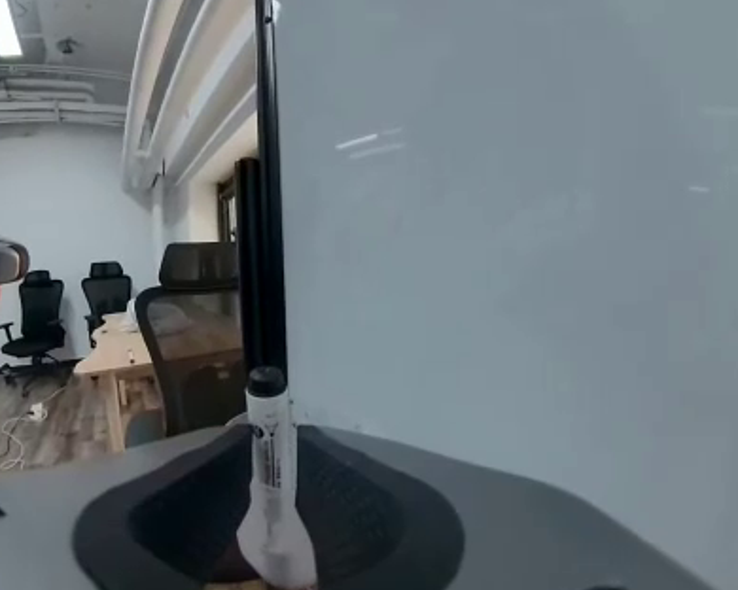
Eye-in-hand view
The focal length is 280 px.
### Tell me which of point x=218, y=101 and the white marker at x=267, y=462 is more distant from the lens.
Point x=218, y=101 is the more distant one.

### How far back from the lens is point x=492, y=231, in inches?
About 4.7 inches from the camera.

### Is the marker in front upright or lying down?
Upright, with its cap on

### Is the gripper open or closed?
The gripper appears to be closed around a marker.

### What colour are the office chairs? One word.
Black

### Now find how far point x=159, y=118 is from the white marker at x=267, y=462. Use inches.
Close to 77.4 inches.

